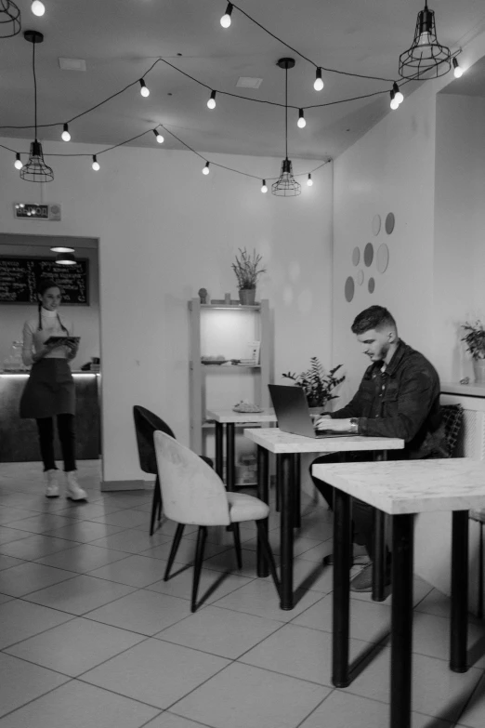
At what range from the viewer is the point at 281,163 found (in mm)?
6102

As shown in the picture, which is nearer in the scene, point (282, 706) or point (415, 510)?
point (415, 510)

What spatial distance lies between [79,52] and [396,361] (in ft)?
9.11

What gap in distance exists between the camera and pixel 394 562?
178cm

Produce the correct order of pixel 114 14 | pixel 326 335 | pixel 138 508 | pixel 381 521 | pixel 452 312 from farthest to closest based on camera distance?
pixel 326 335, pixel 138 508, pixel 452 312, pixel 114 14, pixel 381 521

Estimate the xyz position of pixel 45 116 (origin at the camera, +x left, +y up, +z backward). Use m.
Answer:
(1.57, 1.98, -5.11)

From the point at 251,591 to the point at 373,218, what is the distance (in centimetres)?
324

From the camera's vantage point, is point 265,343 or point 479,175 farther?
point 265,343

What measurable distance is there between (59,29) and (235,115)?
65.9 inches

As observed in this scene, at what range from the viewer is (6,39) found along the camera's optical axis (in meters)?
3.83

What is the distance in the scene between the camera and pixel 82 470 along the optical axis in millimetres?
6738

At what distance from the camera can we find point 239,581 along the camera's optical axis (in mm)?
3363

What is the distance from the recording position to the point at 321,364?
6.29m

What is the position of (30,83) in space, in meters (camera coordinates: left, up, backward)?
(1.49, 1.96, -4.47)

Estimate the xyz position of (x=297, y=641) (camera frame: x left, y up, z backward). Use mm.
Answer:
(-229, -1149, -2648)

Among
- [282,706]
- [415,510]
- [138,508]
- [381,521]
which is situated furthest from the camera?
[138,508]

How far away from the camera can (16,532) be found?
435 cm

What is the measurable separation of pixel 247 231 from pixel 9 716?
15.5ft

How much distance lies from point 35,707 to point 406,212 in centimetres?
385

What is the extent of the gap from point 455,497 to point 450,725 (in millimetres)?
828

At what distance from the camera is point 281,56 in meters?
4.07

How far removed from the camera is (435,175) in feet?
14.0

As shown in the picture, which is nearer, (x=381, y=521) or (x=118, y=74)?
(x=381, y=521)
